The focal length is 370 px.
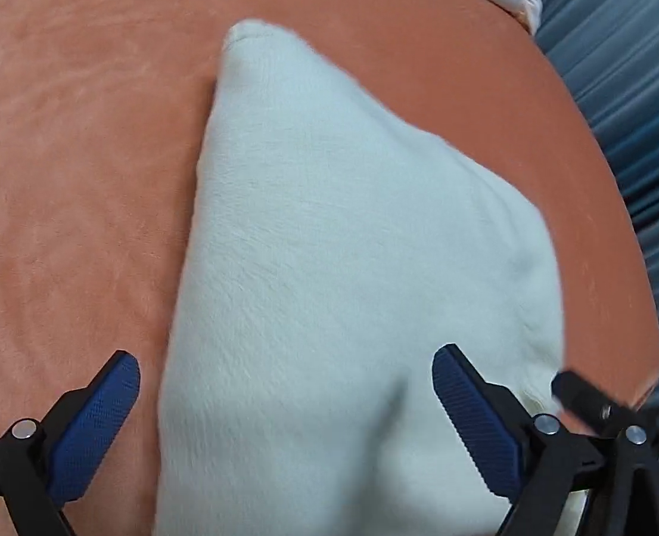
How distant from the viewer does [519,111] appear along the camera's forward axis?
53.0cm

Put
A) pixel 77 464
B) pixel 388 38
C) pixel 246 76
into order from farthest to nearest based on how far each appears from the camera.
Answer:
pixel 388 38 → pixel 246 76 → pixel 77 464

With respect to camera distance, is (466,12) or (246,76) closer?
(246,76)

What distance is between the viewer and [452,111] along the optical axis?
37.8 centimetres

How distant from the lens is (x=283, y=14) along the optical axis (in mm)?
285

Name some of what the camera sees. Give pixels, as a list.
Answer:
- folded cream knit sweater [332,285]

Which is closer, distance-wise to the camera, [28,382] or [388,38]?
[28,382]

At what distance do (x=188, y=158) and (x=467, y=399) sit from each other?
0.576 ft

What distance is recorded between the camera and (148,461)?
0.435 ft

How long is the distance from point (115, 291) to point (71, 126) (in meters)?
0.10

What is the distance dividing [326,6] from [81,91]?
0.984 feet

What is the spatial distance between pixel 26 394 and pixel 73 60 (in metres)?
0.20

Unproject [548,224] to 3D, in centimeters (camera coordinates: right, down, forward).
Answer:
(28.5, -5.1, 41.2)

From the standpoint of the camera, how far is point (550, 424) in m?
0.07

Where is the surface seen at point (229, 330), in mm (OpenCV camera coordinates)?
(-34, 22, 123)

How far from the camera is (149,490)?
127 mm

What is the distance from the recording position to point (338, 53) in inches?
11.93

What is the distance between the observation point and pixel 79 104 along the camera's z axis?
0.519ft
